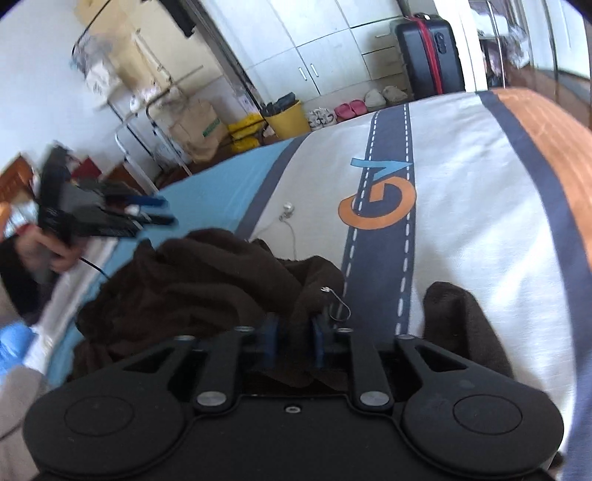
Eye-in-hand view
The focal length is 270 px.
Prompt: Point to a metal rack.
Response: 164,139

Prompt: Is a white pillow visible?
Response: No.

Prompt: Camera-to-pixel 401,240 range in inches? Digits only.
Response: 8.6

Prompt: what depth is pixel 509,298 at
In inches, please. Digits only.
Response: 5.6

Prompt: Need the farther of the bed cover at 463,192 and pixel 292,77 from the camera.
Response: pixel 292,77

